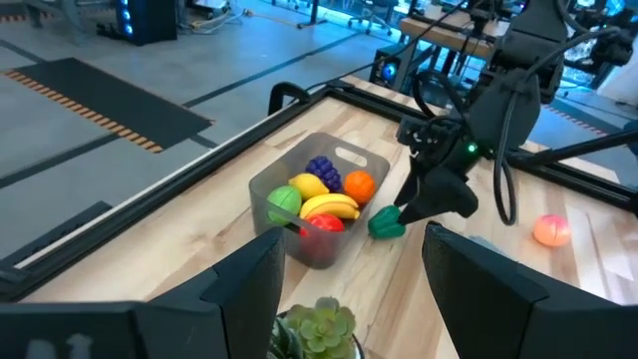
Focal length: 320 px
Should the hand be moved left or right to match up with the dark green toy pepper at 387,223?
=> Right
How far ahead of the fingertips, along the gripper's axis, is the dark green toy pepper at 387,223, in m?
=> About 0.324m
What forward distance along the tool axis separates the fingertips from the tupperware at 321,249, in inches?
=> About 9.5in
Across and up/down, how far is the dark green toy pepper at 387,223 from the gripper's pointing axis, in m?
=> Right: 0.083m / down: 0.161m
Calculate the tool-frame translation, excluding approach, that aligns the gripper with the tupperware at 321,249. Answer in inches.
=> Left: 0.5in / down: 6.0in
